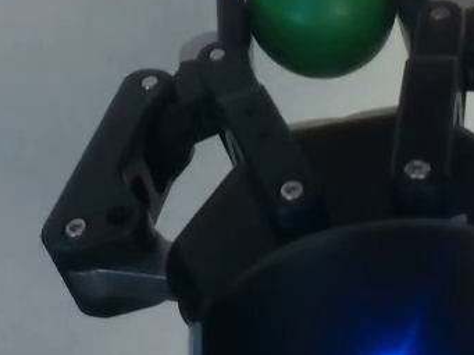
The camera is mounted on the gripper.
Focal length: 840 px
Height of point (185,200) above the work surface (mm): 0
